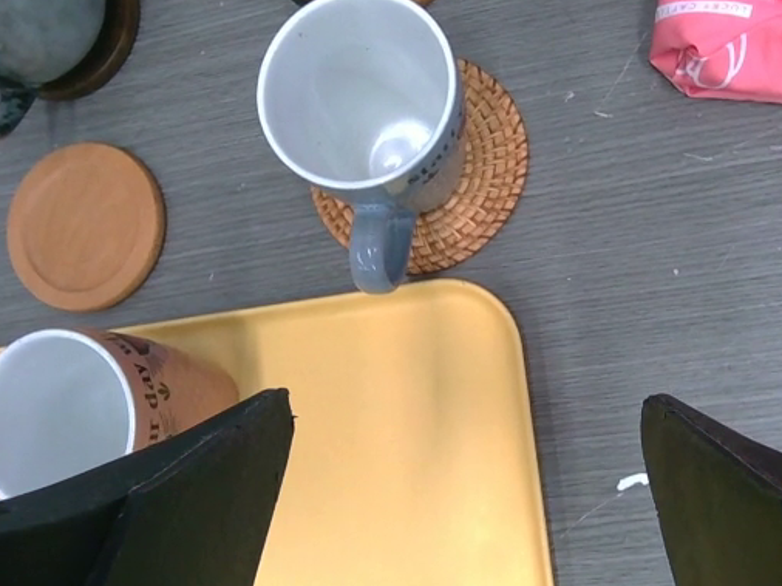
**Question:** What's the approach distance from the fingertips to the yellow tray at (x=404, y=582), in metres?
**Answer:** That'd be 0.010 metres.

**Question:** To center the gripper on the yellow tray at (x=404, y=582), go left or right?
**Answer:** Going by the photo, left.

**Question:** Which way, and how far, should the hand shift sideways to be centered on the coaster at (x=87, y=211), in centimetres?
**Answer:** Should be 19.9 centimetres to the left.

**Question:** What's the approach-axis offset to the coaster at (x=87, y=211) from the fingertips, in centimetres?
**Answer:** The coaster at (x=87, y=211) is 16.8 centimetres ahead.

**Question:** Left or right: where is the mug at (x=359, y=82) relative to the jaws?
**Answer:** For the mug at (x=359, y=82), it's left.

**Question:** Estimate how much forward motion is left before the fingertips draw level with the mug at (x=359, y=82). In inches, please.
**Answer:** Close to 6.1 inches.

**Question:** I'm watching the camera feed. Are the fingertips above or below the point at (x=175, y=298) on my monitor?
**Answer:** The fingertips appear below the point at (x=175, y=298) in the frame.

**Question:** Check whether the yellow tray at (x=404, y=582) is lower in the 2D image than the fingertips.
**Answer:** Yes.

